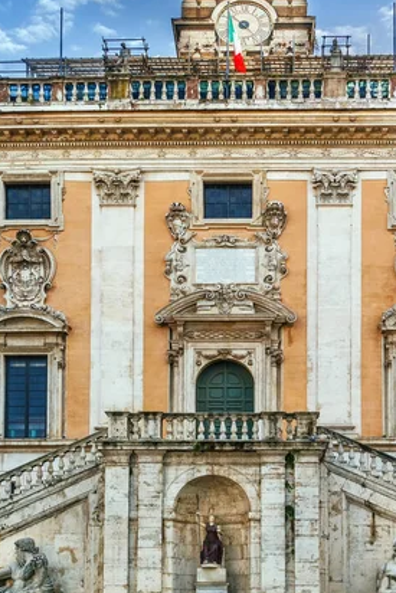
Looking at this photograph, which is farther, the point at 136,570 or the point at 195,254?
the point at 195,254

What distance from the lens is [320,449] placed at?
33833mm

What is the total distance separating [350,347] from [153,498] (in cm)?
802

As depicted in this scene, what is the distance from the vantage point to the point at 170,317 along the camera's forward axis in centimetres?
4002

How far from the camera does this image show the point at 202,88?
4160cm

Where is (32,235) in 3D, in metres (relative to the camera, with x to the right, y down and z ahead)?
(-4.06, -1.50, 40.88)

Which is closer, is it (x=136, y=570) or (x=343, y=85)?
(x=136, y=570)

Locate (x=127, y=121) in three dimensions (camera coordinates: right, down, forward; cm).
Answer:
(-174, -431, 4101)

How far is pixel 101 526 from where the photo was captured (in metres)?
34.6

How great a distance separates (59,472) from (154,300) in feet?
21.3

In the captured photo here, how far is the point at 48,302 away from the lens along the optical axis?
40570 millimetres

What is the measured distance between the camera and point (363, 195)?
4072cm

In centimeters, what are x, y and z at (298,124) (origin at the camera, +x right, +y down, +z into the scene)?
(247, -422, 4073)

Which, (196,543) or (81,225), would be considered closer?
(196,543)

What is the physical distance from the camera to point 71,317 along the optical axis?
1591 inches

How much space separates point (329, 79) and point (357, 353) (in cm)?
691

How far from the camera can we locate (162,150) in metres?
41.1

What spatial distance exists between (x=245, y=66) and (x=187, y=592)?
16.2m

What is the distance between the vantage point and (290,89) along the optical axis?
41.5m

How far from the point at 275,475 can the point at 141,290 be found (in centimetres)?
808

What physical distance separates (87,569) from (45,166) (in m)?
11.1
